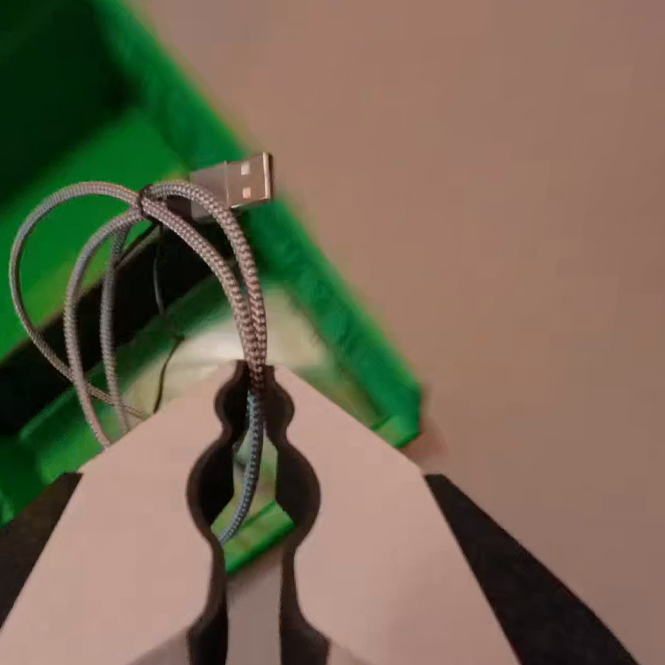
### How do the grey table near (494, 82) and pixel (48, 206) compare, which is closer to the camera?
pixel (48, 206)

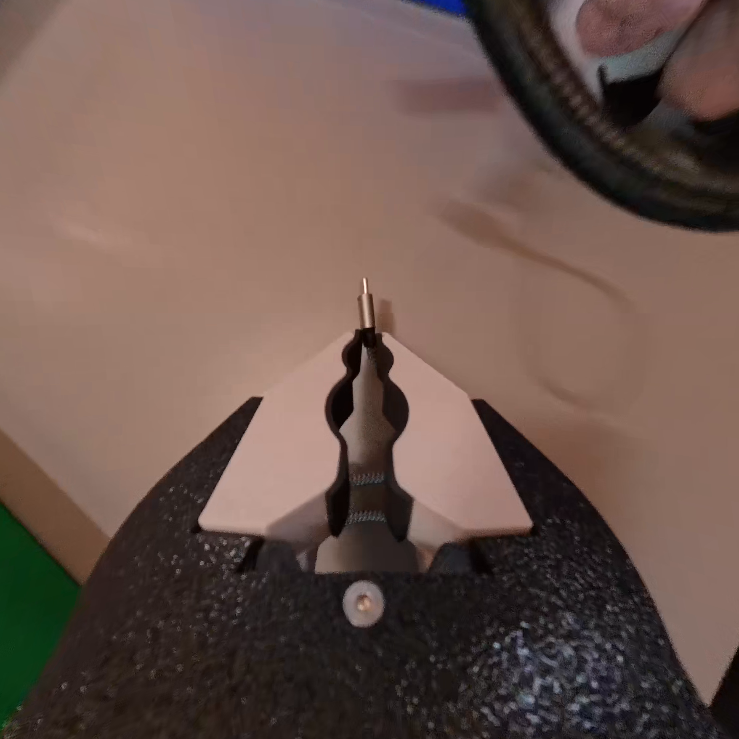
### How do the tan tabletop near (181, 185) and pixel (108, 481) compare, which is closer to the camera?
pixel (108, 481)

